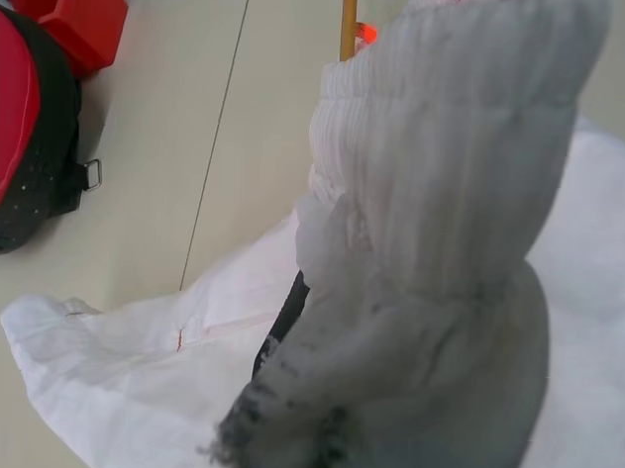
### What's the camera's distance to point (x=423, y=388) in cm? Format: JSON
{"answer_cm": 6.7}

### Looking at this photo, what's the depth of point (x=570, y=18) in cm? Format: JSON
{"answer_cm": 7.2}

### Compute the norm of the vector from point (x=396, y=141) to point (x=461, y=208). In cm, please. Format: JSON
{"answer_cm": 2.2}

### Has point (x=396, y=141) got more than 18 centimetres of space between it and the camera? Format: JSON
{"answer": false}

### Now find how far point (x=467, y=228) is from point (x=423, y=388). In cm, please. Format: JSON
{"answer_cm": 3.3}

### What is the true 3D distance from point (x=585, y=15) to point (x=464, y=239) in cm? Format: JSON
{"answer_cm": 4.8}

